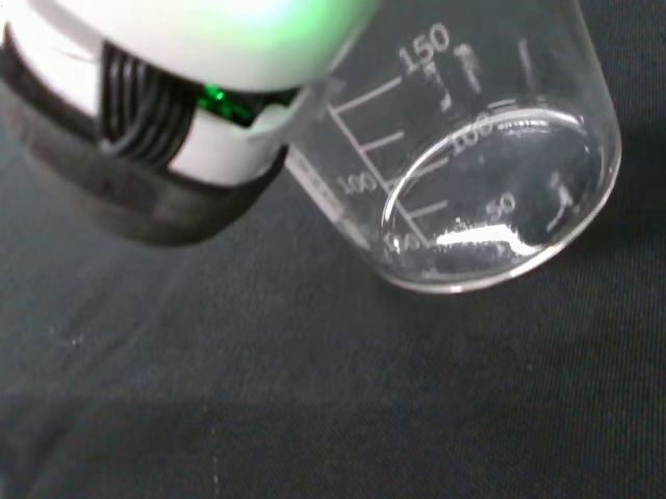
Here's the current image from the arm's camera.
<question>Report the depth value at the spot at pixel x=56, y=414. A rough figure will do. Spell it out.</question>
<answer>one hundred ninety-four millimetres</answer>
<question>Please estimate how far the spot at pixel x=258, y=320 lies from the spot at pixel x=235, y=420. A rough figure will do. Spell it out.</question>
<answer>thirty millimetres</answer>
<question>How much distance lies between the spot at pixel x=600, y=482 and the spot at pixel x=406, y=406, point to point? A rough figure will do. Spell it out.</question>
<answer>thirty-nine millimetres</answer>
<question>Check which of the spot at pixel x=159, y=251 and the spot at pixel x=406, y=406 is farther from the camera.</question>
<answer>the spot at pixel x=159, y=251</answer>
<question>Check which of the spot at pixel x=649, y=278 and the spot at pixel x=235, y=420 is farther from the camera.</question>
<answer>the spot at pixel x=235, y=420</answer>
